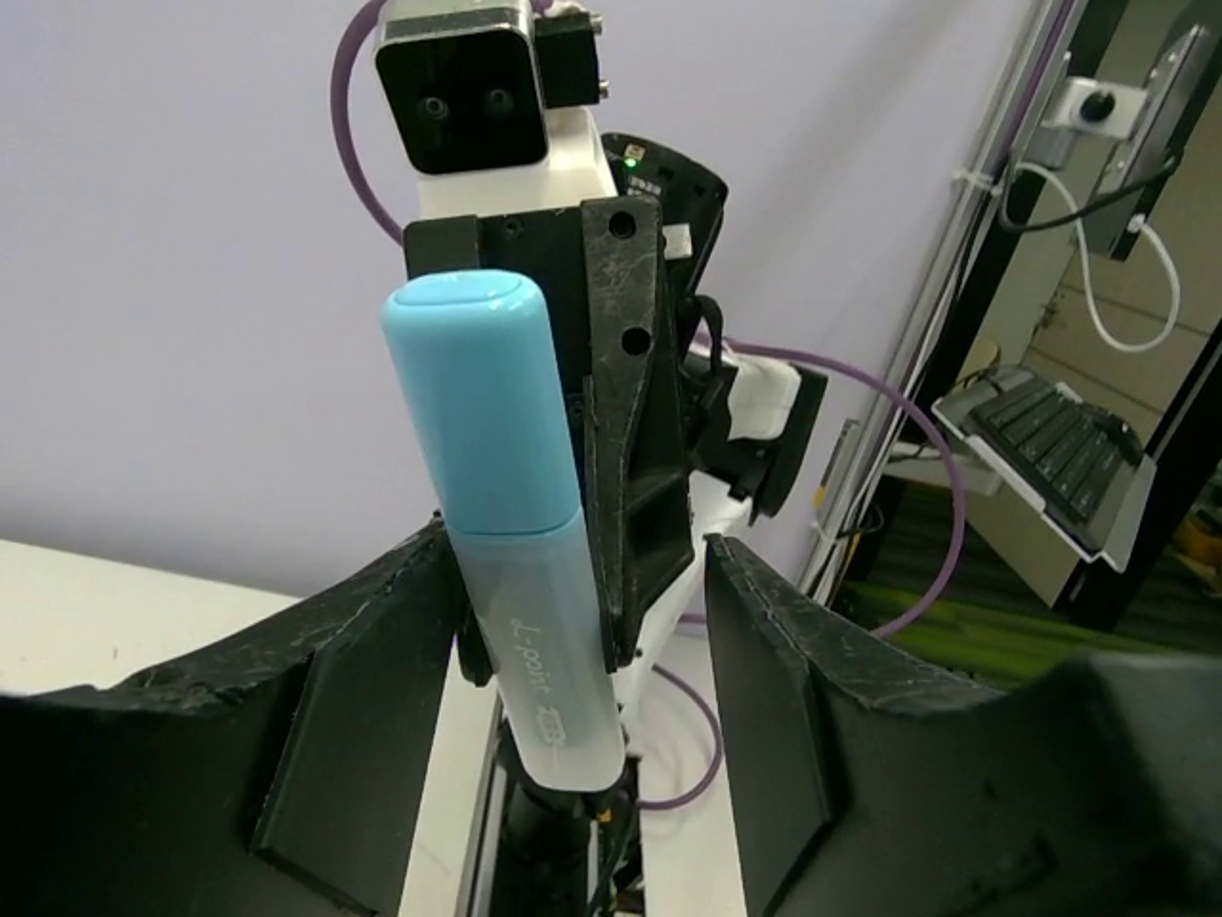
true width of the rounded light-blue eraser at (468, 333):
2 cm
